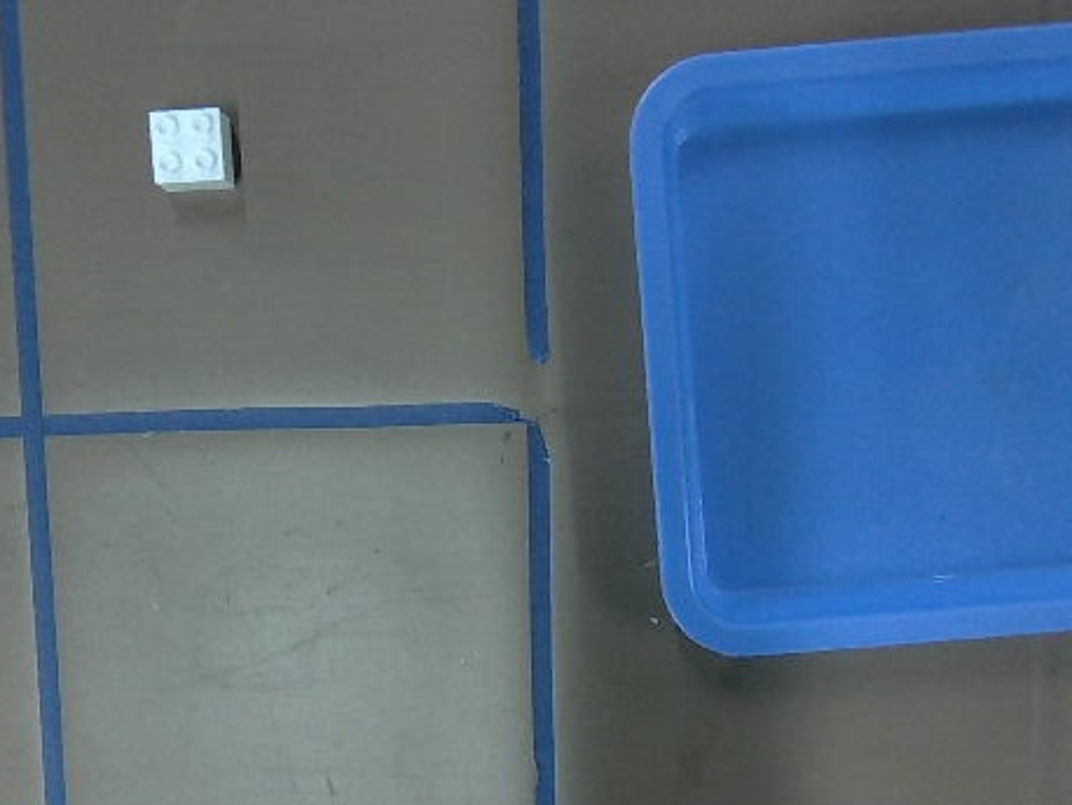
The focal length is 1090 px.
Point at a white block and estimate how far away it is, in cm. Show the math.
Pixel: (195, 136)
Edges: (189, 108), (194, 190)
Apparent size = sqrt((194 - 189)**2 + (190 - 108)**2) = 82 px
Actual size ~ 3.6 cm
Depth = focal length * actual size / apparent size = 1090 * 3.6 / 82 = 47.9 cm
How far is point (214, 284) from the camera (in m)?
0.514
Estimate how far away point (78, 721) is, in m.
0.532
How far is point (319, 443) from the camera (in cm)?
51.9
